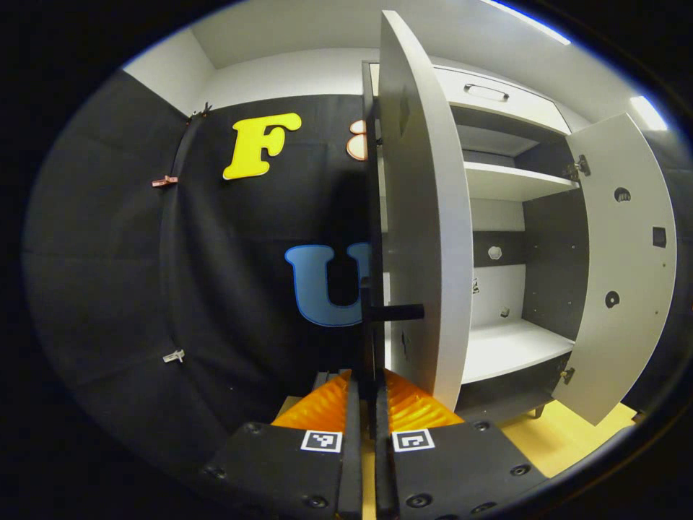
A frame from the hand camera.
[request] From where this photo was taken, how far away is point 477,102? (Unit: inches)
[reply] 12.1 inches
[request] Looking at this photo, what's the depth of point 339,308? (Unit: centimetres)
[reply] 75.7 centimetres
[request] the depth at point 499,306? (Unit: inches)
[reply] 24.7 inches
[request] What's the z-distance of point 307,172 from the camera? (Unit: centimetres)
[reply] 73.2 centimetres
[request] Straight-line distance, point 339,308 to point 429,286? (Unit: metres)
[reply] 0.672 metres
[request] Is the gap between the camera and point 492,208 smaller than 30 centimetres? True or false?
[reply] false
